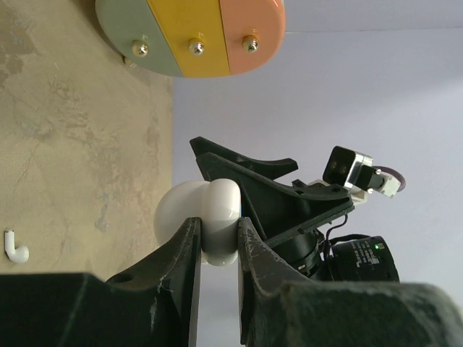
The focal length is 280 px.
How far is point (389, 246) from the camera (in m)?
0.773
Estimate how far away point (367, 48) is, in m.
0.780
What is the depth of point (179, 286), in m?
0.085
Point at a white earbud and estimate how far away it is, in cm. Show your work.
Location: (18, 254)
Opposite edges: (4, 236), (25, 262)
Apparent size = √((25 − 4)² + (262 − 236)²) = 33 px
Actual size ≈ 3.0 cm
Distance from the camera = focal length × actual size ÷ apparent size = 280 × 3.0 ÷ 33 = 25.5 cm
